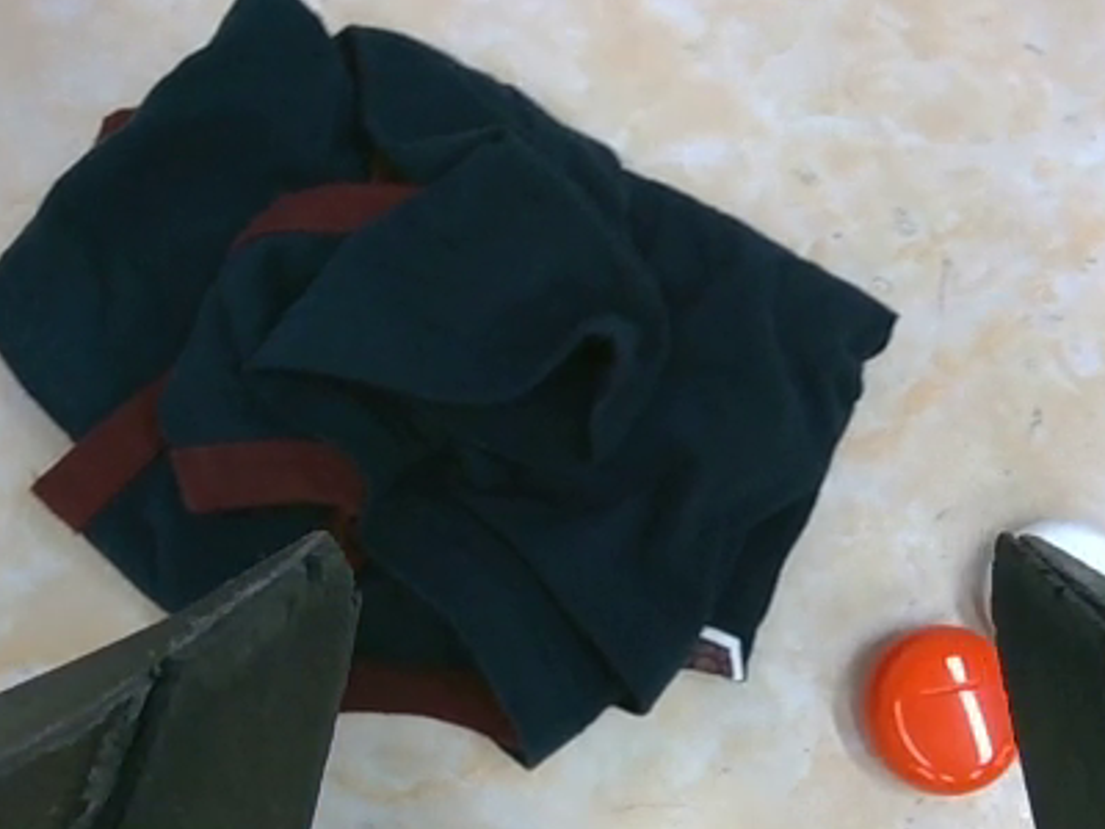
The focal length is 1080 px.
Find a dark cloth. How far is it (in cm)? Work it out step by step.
Location: (338, 288)
Edge pixels: (48, 196), (777, 577)
Size in pixels = √((777 − 48)² + (577 − 196)²) = 823 px
True size ≈ 23.1 cm
Depth = focal length × true size ÷ size in pixels = 1080 × 23.1 ÷ 823 = 30.3 cm
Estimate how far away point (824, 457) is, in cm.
32.6
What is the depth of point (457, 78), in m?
0.319
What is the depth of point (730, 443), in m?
0.304
